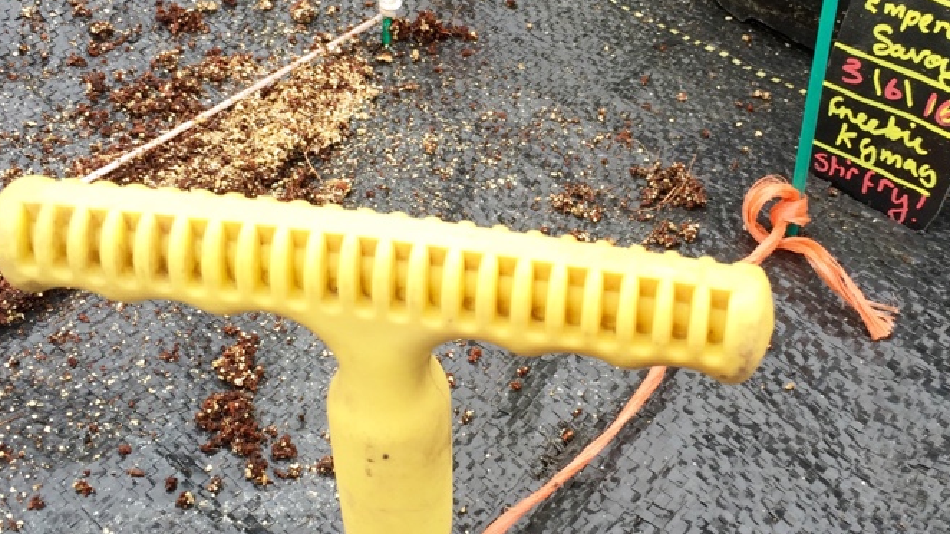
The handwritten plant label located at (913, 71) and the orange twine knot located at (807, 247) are 0.065 m apart.
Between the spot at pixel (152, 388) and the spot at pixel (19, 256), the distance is 0.137 m.
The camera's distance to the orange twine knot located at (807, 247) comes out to 0.499 m.
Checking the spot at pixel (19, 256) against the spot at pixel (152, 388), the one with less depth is the spot at pixel (19, 256).
